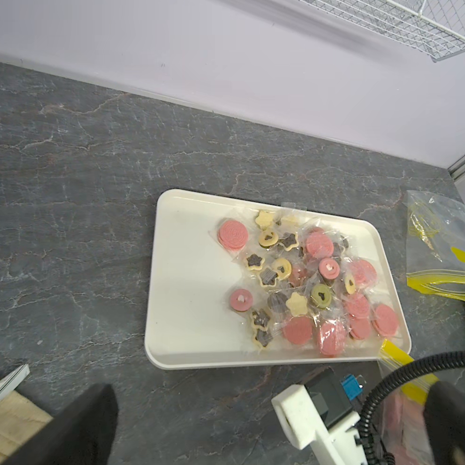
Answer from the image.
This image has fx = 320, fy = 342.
Question: The white tray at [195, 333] is on the left or the right of the end effector?
Answer: Left

Question: Along the gripper's forward direction, how far do the fingertips have left to the white tray in cm?
Answer: 22.9 cm

